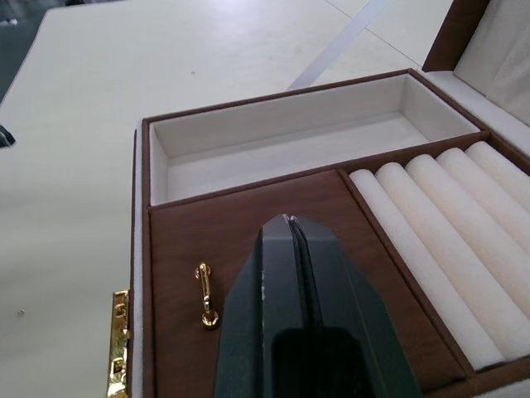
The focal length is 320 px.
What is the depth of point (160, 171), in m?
0.161
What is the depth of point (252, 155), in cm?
18.1
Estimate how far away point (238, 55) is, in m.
0.357
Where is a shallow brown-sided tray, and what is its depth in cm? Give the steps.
Position in the image: (249, 152)
Endpoints: (150, 165), (439, 99)
Span in the image = sqrt((439 - 150)^2 + (165 - 99)^2) = 296 px
Actual span ≈ 15.2 cm
Depth = focal length * actual span / span in the image = 320 * 15.2 / 296 = 16.4 cm
